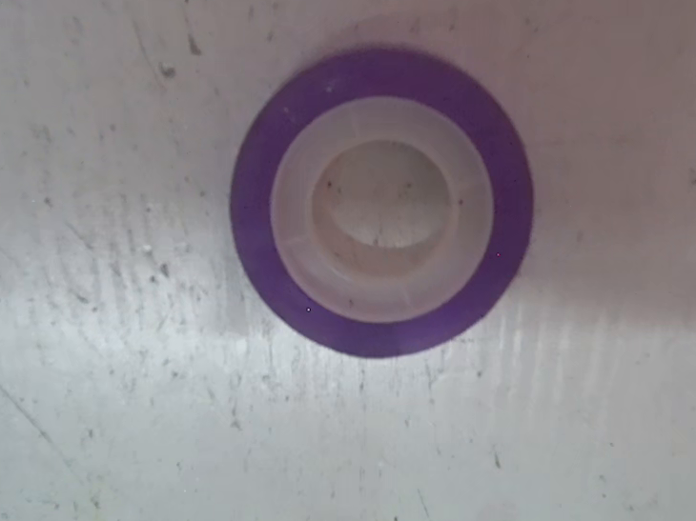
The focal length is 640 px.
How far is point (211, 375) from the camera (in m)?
0.137
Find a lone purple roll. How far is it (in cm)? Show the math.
Location: (500, 126)
Edges: (280, 318), (482, 87)
Size in pixels = √((482 − 280)² + (318 − 87)²) = 307 px
Actual size ≈ 5.4 cm
Depth = focal length × actual size ÷ size in pixels = 640 × 5.4 ÷ 307 = 11.3 cm
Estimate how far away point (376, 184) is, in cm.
12.2
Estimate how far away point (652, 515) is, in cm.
15.3
